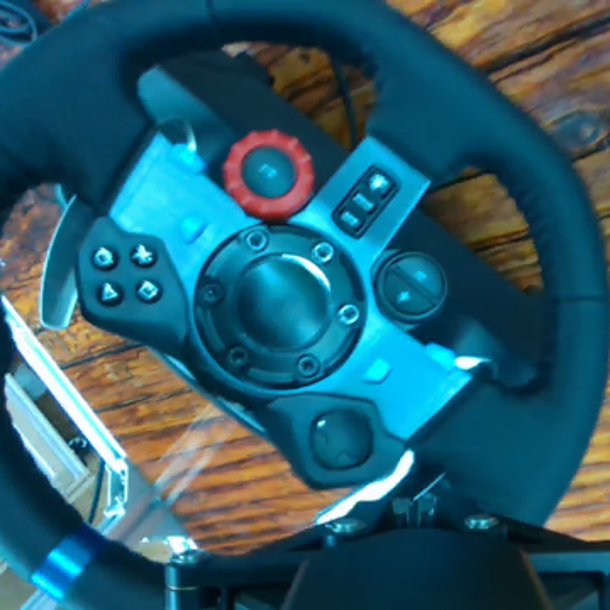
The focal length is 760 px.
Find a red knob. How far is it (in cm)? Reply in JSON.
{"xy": [271, 209], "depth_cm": 31.3}
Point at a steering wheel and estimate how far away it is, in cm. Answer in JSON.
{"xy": [53, 127], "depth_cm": 29.7}
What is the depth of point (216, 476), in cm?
67.5
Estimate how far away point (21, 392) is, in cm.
209.6
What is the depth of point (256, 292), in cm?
31.8
